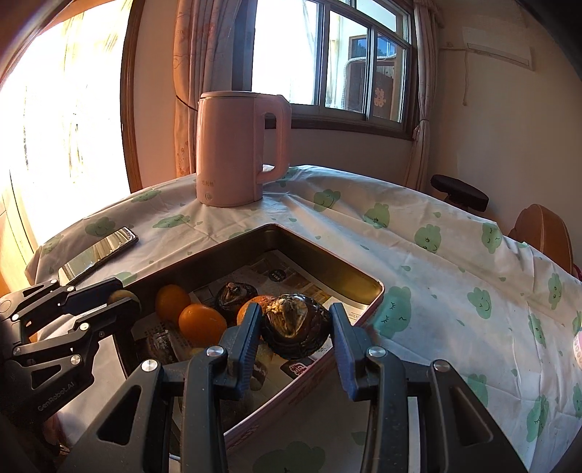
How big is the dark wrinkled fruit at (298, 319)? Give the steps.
Physical span ≈ 3.3 cm
Endpoints: (276, 353), (313, 299)
Span in the image = √((313 - 276)² + (353 - 299)²) = 65 px
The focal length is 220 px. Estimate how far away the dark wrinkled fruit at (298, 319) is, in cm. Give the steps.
Distance from the camera = focal length · physical span / span in the image = 220 · 3.3 / 65 = 11.2 cm
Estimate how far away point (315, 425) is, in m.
0.12
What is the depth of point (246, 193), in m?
0.40
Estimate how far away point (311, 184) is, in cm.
40.6
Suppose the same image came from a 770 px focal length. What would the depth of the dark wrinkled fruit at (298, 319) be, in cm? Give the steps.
Distance from the camera = focal length · physical span / span in the image = 770 · 3.3 / 65 = 39.1 cm
